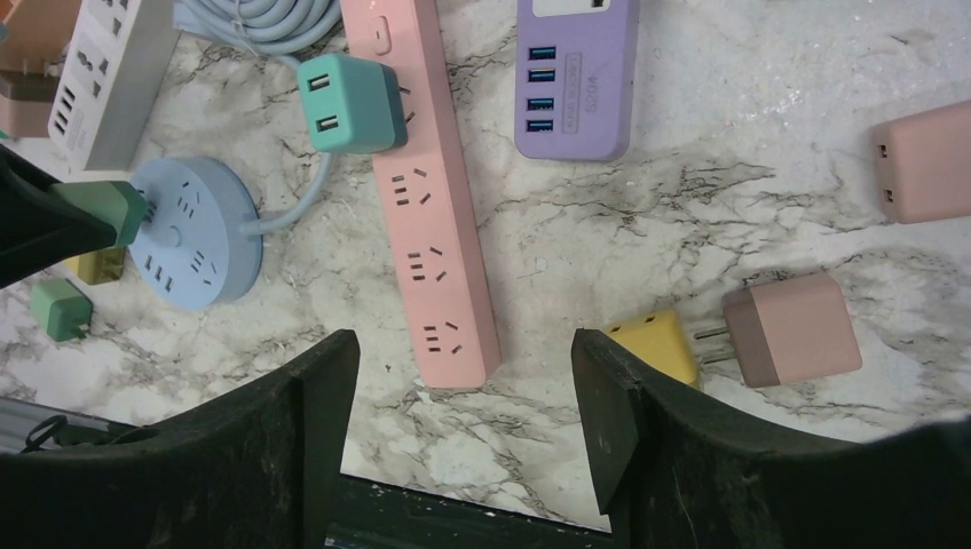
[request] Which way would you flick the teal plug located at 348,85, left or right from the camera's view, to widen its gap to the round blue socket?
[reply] right
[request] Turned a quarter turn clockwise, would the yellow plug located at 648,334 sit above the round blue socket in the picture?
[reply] no
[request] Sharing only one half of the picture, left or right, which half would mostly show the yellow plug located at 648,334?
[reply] right
